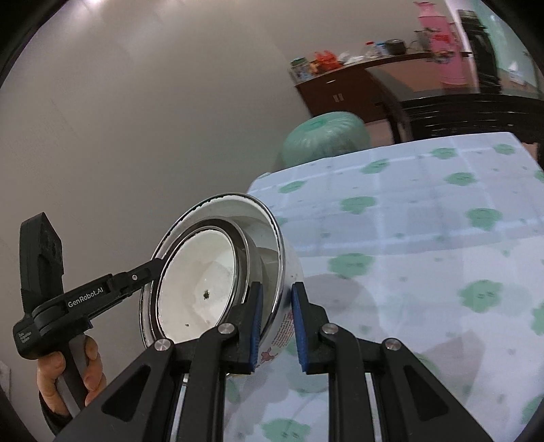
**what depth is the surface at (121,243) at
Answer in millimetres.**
515 millimetres

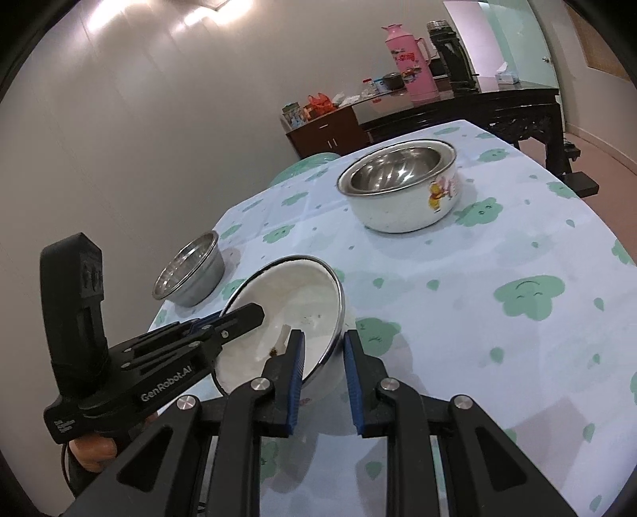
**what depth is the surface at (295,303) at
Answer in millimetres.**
187 millimetres

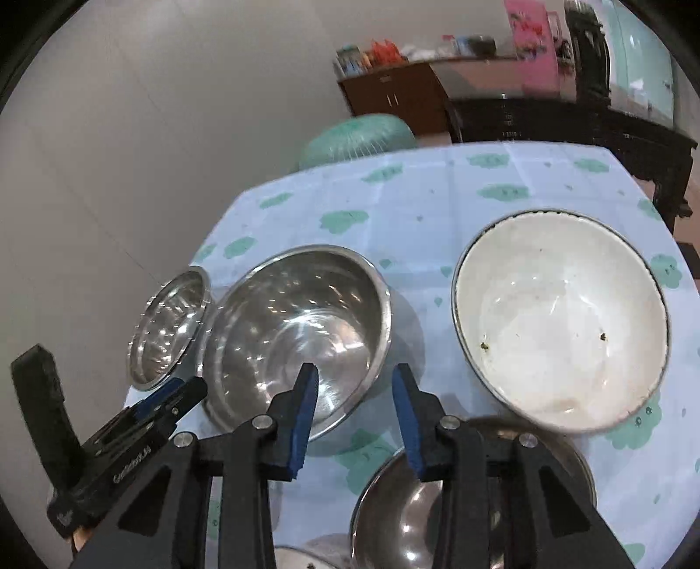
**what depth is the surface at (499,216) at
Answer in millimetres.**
255 millimetres

